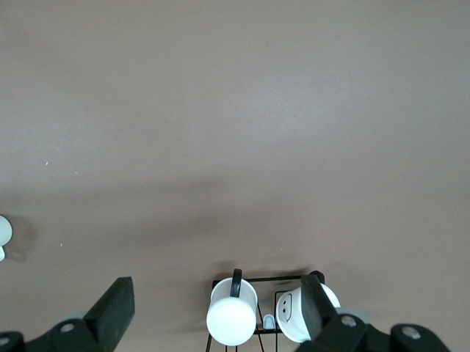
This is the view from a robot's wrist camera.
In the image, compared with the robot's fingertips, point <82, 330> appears lower.
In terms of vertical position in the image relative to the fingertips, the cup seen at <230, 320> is further down.
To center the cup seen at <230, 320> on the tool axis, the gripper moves 0.3 centimetres right and 22.9 centimetres down.
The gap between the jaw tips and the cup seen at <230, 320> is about 38.3 centimetres.
